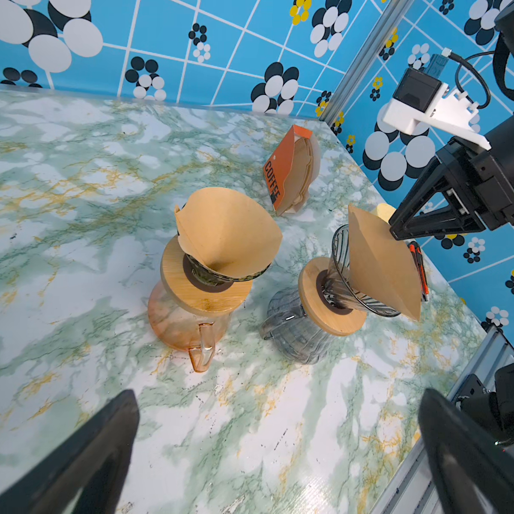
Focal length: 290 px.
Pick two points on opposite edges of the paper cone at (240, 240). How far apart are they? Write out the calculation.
Physical size: about 9.4 cm
Endpoints: (185, 204), (271, 261)
Size in pixels = sqrt((271 - 185)^2 + (261 - 204)^2) = 103 px
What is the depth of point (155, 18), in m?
0.51
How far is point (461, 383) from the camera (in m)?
0.55
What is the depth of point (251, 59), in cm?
66.8
